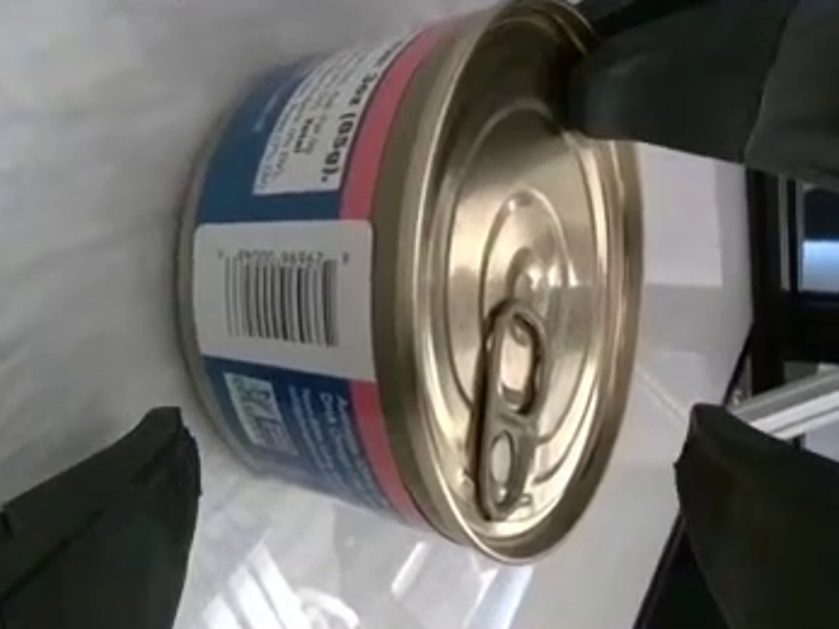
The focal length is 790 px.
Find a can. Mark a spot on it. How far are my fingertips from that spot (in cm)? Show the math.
Where the fingertips would meet: at (437, 452), depth ≈ 11.0 cm
Can: at (409, 274), depth ≈ 9.1 cm
Forward = object depth − fingertip depth = 9.1 − 11.0 = -1.9 cm
Right of the fingertips ≈ -0.5 cm
Down from the fingertips ≈ -2.4 cm
Straight-line distance = √(forward² + right² + down²) = √((-1.9)² + (-0.5)² + (-2.4)²) = 3.1 cm
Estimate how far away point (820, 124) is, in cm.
13.5
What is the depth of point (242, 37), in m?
0.13
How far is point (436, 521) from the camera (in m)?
0.10
